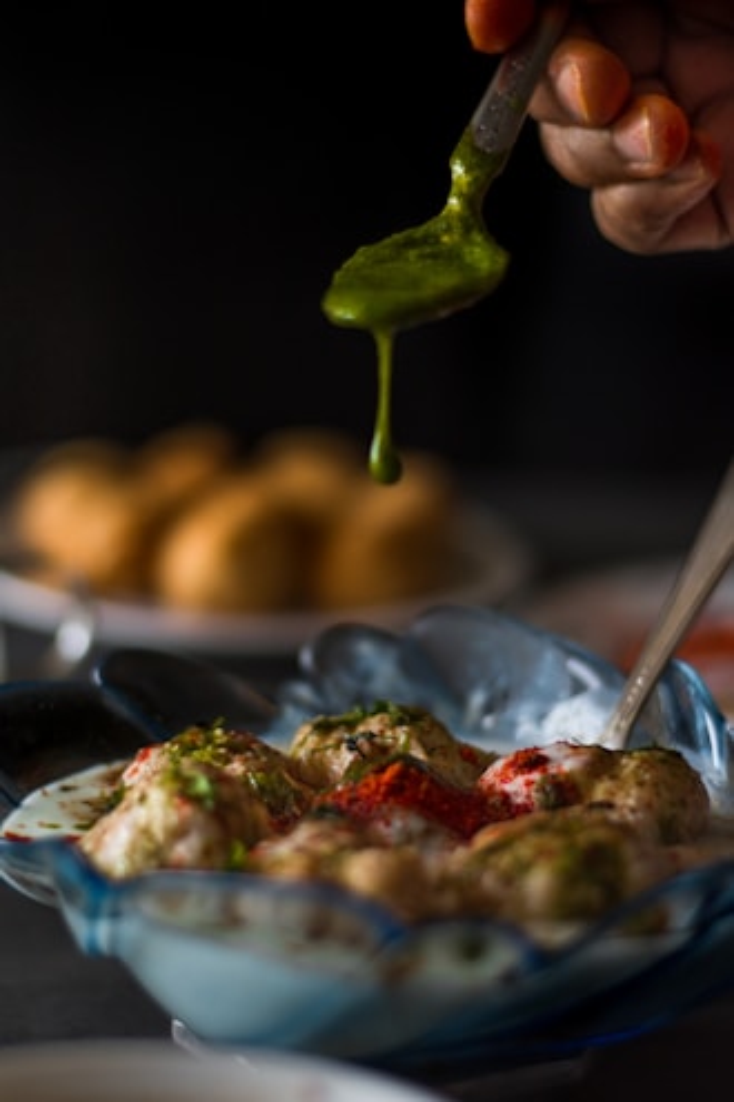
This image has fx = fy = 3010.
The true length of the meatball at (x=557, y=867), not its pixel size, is 2.2 inches.
